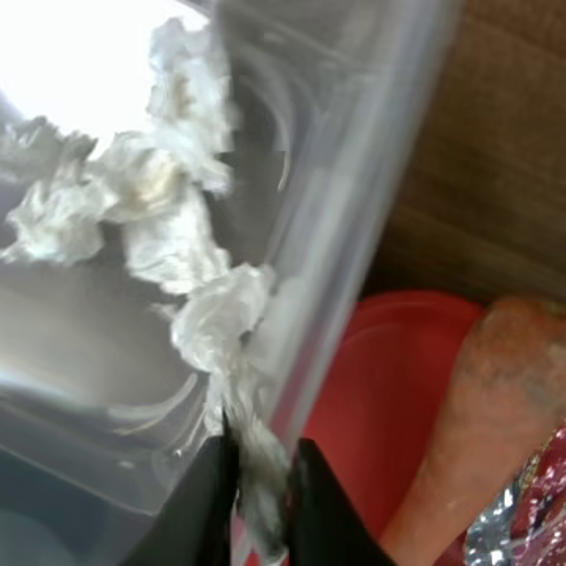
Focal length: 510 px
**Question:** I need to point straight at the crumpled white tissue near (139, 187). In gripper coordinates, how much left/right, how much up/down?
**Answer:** Left: 4.7 cm, up: 2.0 cm.

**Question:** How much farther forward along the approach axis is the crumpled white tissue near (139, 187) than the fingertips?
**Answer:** About 11.7 cm.

